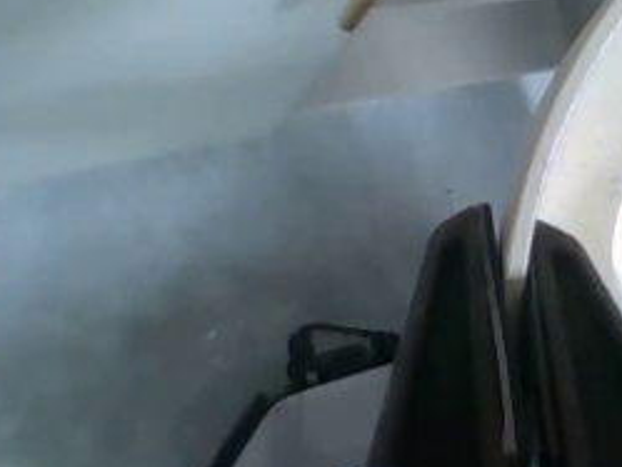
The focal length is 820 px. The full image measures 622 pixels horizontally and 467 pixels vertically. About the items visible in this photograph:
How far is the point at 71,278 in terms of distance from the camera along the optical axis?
918mm

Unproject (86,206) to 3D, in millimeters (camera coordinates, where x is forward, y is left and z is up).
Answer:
(923, 236, 28)

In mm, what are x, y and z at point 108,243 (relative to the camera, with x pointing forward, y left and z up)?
(927, 214, -12)

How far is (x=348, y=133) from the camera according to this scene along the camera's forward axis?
3.237ft

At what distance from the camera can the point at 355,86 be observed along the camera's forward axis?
2.802ft

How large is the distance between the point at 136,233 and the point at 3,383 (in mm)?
207

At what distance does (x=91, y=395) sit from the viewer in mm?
923

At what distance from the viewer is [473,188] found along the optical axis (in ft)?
3.338

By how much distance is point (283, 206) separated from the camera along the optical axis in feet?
3.177

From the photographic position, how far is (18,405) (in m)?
0.907

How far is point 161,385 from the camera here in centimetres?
93.9

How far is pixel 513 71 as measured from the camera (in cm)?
89.8

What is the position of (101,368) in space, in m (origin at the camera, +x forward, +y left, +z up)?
(0.925, 0.224, -0.148)

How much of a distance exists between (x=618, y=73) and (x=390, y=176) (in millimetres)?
869
